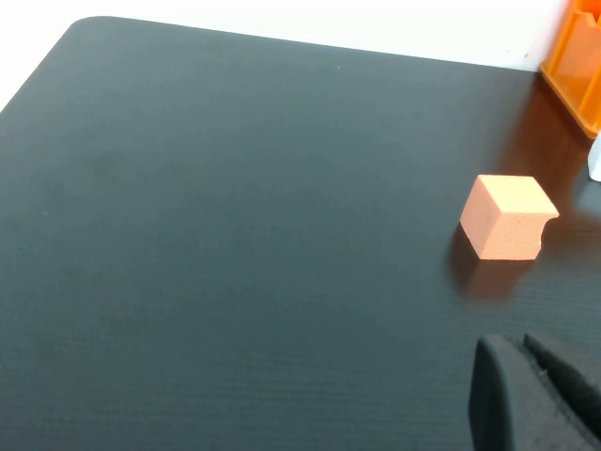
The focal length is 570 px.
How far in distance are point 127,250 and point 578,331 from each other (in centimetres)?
24.6

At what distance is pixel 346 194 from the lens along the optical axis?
1.224ft

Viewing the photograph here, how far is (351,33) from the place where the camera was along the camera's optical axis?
0.556m

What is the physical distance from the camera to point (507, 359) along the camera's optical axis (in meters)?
0.100

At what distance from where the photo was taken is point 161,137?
0.396m

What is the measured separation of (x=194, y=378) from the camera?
252mm

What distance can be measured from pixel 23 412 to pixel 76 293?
6.5 centimetres

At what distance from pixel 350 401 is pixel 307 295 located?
0.213ft

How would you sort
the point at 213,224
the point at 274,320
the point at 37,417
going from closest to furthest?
the point at 37,417, the point at 274,320, the point at 213,224

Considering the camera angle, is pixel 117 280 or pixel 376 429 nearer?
pixel 376 429

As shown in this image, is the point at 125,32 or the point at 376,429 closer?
the point at 376,429

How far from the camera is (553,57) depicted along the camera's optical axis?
0.546 meters

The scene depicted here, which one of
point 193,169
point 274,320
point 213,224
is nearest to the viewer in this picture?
point 274,320

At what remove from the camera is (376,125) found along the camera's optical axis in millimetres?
450

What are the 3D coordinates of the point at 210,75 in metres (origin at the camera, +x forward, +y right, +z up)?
(0.477, -0.072, 0.132)

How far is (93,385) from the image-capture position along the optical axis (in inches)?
9.57

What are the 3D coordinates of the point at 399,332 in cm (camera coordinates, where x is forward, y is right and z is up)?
(28.8, 5.2, -5.0)

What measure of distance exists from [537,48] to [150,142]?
15.76 inches

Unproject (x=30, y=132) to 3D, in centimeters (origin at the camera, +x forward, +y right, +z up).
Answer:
(38.0, -17.7, 6.6)

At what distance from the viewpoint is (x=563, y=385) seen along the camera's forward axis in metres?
0.089

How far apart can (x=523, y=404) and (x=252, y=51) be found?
489 mm

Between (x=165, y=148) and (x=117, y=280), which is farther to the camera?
(x=165, y=148)

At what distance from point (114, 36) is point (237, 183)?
0.783 feet
